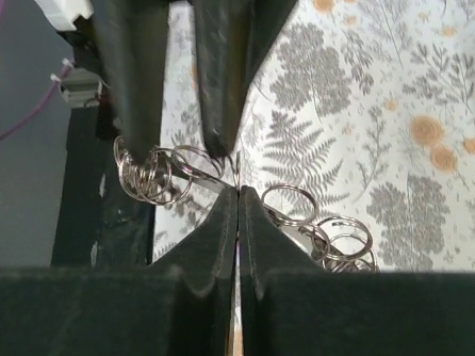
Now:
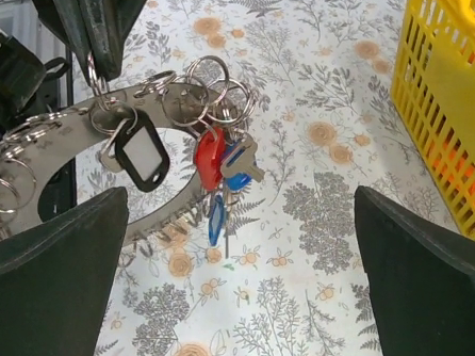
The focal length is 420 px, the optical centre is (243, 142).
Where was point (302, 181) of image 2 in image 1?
[394, 182]
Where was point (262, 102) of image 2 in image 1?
[364, 83]
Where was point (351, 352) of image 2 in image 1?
out of view
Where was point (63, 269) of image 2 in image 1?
on the gripper
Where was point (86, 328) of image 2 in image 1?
on the gripper
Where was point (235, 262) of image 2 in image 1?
hidden
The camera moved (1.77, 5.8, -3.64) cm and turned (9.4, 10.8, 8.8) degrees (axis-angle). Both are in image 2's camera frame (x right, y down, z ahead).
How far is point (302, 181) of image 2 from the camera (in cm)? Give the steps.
In image 1: (394, 182)
Lens distortion: small
Corrected for the turn = (394, 182) rotated by (-9.4, -10.8, -8.8) degrees = (321, 232)
Shift in y = 232 - 181 = 51 px
Pixels from centre = 232 - 142 = 90 px
Depth = (focal length * move down - pixels from centre * move ahead) / shift = (420 * 5.8 - 90 * (-3.64)) / 51 = (2436 - (-327.6)) / 51 = 2763.6 / 51 = 54.2 cm
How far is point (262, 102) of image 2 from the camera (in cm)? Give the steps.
In image 1: (364, 83)
Lens distortion: small
Corrected for the turn = (364, 83) rotated by (-9.4, -10.8, -8.8) degrees = (276, 142)
Shift in y = 142 - 102 = 40 px
Pixels from centre = 142 - 142 = 0 px
Depth = (focal length * move down - pixels from centre * move ahead) / shift = (420 * 5.8 - 0 * (-3.64)) / 40 = (2436 - 0) / 40 = 2436 / 40 = 60.9 cm
